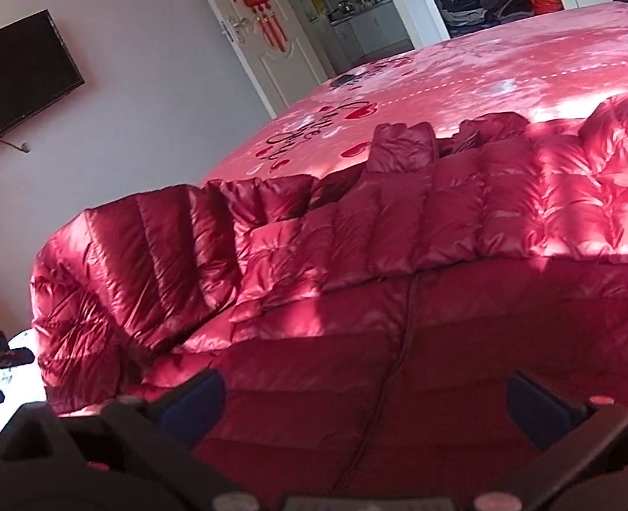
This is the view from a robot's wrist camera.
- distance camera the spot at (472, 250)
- The spot at (472, 250) sits about 284 mm away.
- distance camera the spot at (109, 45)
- The spot at (109, 45) sits about 1756 mm away.
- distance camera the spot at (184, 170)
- The spot at (184, 170) sits about 2078 mm away.
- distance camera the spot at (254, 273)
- The spot at (254, 273) sits about 431 mm away.
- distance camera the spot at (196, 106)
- The spot at (196, 106) sits about 2183 mm away.
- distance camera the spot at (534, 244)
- The spot at (534, 244) sits about 261 mm away.
